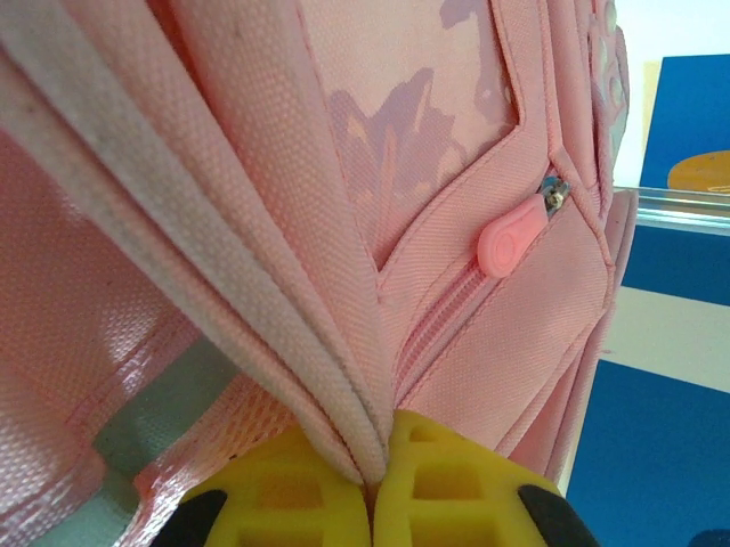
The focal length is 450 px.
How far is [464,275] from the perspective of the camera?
14.9 centimetres

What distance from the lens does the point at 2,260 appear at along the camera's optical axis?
66 millimetres

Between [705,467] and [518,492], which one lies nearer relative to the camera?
[518,492]

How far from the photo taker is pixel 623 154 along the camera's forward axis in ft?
1.928

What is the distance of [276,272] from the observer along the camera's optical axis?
0.063m

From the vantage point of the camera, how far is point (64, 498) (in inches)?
2.78

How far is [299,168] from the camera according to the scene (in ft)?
0.217

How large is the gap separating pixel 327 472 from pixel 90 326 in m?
0.048

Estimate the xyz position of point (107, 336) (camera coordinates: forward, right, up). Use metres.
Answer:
(0.078, -0.046, -0.012)

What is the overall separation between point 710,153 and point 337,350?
64.2cm

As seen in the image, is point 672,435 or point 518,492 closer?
point 518,492

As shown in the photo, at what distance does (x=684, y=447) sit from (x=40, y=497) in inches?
27.26

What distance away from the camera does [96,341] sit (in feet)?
0.255

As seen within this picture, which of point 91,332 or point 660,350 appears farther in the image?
point 660,350

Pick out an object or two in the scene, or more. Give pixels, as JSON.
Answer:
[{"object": "backpack", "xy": [399, 137]}]

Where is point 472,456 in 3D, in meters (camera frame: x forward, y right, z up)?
(0.072, 0.017, -0.030)

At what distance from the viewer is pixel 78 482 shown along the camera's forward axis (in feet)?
0.237

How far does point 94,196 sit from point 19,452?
4.3cm
